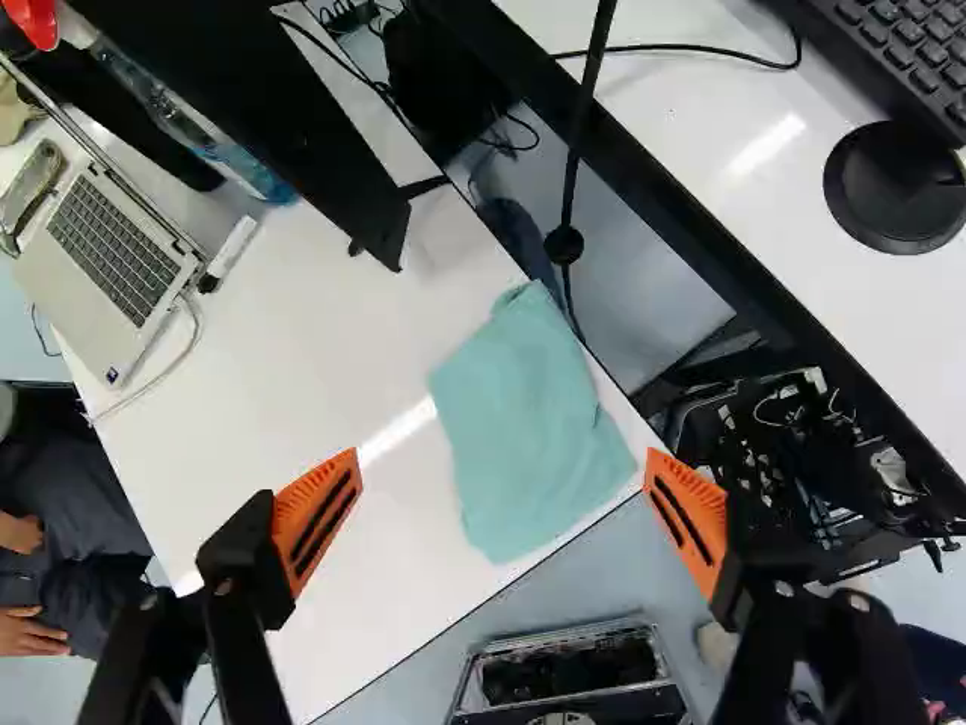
**From where the camera sits, is the silver laptop located at (101, 268) closer or farther than the black monitor located at (222, 53)?**
farther

**Can you tell whether the green towel located at (541, 456) is farther from the camera or closer to it than the black monitor located at (222, 53)?**
farther

**Does the silver laptop located at (101, 268) need to be pushed right or left to be horizontally centred in the photo?**
right

